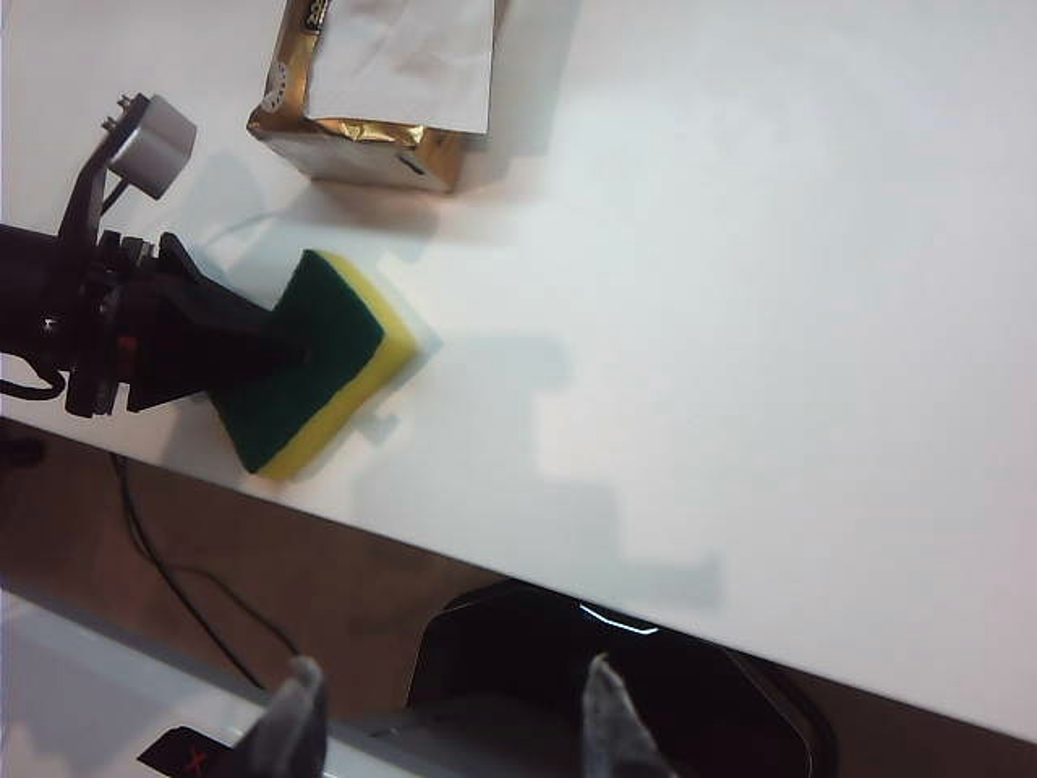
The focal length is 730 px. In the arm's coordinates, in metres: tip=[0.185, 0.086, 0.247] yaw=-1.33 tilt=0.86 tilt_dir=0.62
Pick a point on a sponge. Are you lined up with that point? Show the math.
Sponge: pixel (316, 359)
Going straight down, the gripper lands at: (732, 601)
Offset right in the picture ≈ -0.192 m
Offset up in the picture ≈ 0.110 m
Picture right, in the arm's axes = (cos(yaw), sin(yaw)) = (cos(-1.33), sin(-1.33)) = (0.238, -0.971)
Picture up, in the arm's axes = (-sin(yaw), cos(yaw)) = (0.971, 0.238)
Move = offset right * picture right + offset up * picture up = -0.192 * (0.238, -0.971) + 0.110 * (0.971, 0.238) = (0.061, 0.213) m
New position = tip + move = (0.185, 0.086) + (0.061, 0.213) = (0.246, 0.299) m
Distance to move = sqrt(0.061^2 + 0.213^2) = 0.222 m
Lined up (within 0.02 m)? 0.222 >= 0.02, so no
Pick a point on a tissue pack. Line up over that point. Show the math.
Tissue pack: pixel (365, 122)
Going straight down, the gripper lands at: (732, 601)
Offset right in the picture ≈ -0.147 m
Offset up in the picture ≈ 0.211 m
Picture right, in the arm's axes = (cos(yaw), sin(yaw)) = (cos(-1.33), sin(-1.33)) = (0.238, -0.971)
Picture up, in the arm's axes = (-sin(yaw), cos(yaw)) = (0.971, 0.238)
Move = offset right * picture right + offset up * picture up = -0.147 * (0.238, -0.971) + 0.211 * (0.971, 0.238) = (0.170, 0.193) m
New position = tip + move = (0.185, 0.086) + (0.170, 0.193) = (0.355, 0.279) m
Distance to move = sqrt(0.170^2 + 0.193^2) = 0.257 m
Lined up already (within 0.02 m)? 0.257 >= 0.02, so no
